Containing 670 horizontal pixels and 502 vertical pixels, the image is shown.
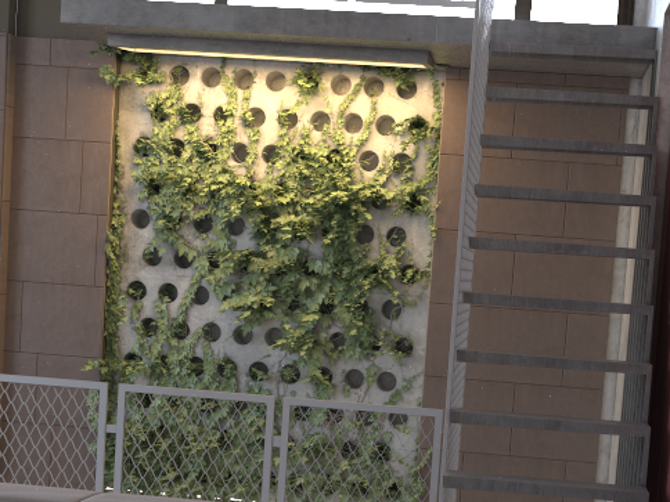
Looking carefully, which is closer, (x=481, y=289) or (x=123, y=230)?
(x=481, y=289)

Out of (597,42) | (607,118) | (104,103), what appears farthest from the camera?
(104,103)

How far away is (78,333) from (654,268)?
409 cm

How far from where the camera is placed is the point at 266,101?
8.66 meters

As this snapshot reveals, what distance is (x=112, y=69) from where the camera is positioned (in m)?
8.61

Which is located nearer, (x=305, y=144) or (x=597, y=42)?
(x=597, y=42)

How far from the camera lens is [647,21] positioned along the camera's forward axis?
8.11m

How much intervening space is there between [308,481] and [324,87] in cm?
275

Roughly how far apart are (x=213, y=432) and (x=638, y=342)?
3359mm

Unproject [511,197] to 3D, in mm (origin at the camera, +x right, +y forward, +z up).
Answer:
(965, 6643, 292)

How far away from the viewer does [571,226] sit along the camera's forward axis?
8.12 metres

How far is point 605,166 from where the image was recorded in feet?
26.5

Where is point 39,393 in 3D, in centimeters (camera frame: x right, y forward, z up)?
(-210, 874, -102)

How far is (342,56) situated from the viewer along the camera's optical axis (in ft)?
25.7

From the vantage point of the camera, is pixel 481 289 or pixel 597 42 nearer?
pixel 597 42

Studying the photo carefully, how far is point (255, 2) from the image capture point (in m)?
8.72

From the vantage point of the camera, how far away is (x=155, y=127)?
345 inches

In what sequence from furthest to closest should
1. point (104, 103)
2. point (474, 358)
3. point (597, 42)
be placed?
1. point (104, 103)
2. point (597, 42)
3. point (474, 358)

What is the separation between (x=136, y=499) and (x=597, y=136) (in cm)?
469

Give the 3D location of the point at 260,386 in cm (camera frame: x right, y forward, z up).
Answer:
(-52, 861, -96)

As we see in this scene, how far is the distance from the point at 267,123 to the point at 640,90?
2.56 m

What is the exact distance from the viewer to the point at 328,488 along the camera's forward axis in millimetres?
8522

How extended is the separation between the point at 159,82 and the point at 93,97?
1.54ft
